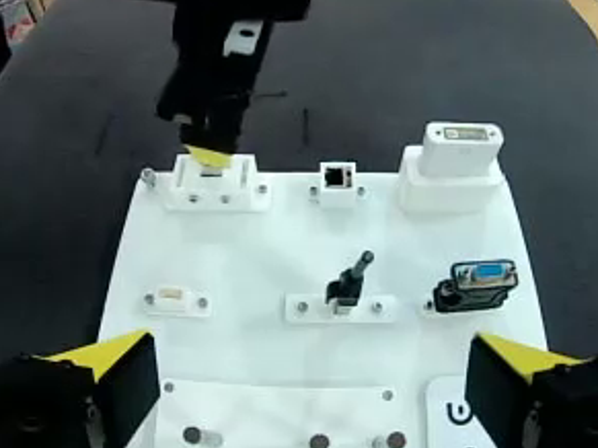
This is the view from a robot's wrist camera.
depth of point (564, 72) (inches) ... 14.0
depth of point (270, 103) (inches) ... 13.1
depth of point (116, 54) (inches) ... 15.1
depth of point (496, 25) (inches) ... 15.7
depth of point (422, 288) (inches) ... 9.5
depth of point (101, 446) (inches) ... 3.0
